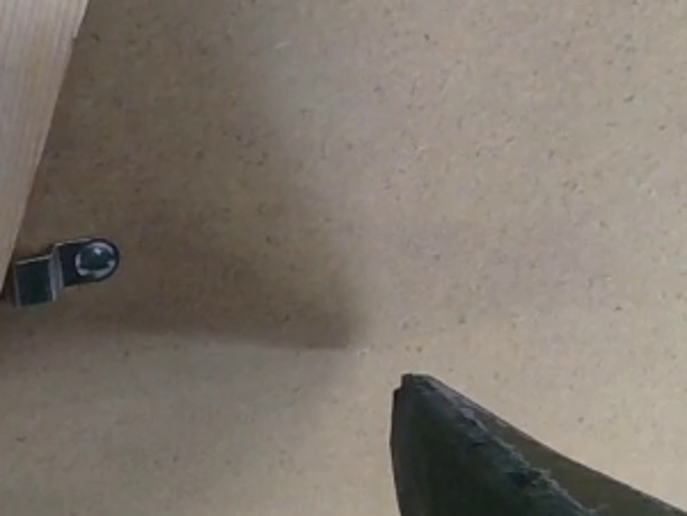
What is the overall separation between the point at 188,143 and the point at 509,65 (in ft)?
0.17

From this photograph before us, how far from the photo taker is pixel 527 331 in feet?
0.63

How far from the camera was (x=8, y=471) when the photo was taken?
159mm

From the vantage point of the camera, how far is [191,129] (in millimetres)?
140

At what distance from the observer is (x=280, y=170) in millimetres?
150

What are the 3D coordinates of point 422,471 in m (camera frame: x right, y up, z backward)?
(0.010, -0.028, -0.136)

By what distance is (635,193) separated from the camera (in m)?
0.18

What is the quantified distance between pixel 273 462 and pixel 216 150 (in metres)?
0.07

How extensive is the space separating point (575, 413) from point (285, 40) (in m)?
0.11

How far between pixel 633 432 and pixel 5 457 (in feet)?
0.43

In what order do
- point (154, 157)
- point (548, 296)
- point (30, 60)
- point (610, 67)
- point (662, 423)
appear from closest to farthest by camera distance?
point (30, 60) → point (154, 157) → point (610, 67) → point (548, 296) → point (662, 423)

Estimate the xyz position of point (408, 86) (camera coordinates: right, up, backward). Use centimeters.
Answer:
(0.9, 2.6, -15.2)

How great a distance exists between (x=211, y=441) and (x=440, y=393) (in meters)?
0.06

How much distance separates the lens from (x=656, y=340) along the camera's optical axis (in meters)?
0.21

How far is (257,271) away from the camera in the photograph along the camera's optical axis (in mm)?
159

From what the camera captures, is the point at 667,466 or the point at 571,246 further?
the point at 667,466

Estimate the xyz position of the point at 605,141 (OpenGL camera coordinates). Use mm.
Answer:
(42, 20, -175)

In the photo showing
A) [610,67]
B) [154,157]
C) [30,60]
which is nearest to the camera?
[30,60]

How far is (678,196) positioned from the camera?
0.19m

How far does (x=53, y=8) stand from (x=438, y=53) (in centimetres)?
6.0

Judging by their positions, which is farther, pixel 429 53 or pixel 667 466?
pixel 667 466

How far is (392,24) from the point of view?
0.14m

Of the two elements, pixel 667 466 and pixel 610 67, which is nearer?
pixel 610 67
